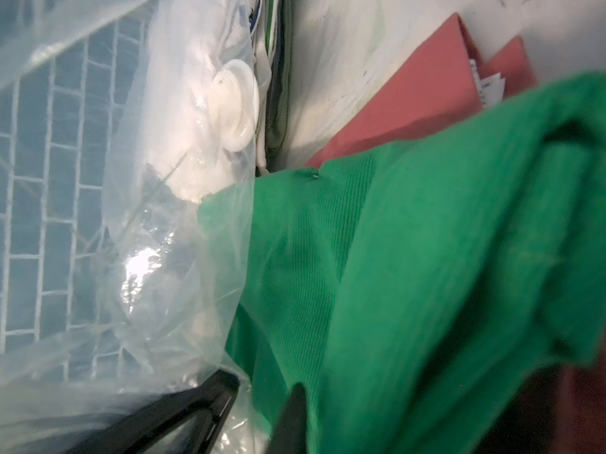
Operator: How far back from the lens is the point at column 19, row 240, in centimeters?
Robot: I'd say 54.3 cm.
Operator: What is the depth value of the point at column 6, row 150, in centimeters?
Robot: Its depth is about 53.0 cm.
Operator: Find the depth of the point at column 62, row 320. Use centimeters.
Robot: Around 57.2 cm.
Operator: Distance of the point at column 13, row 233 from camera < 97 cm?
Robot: yes
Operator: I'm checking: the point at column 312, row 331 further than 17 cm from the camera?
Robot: no
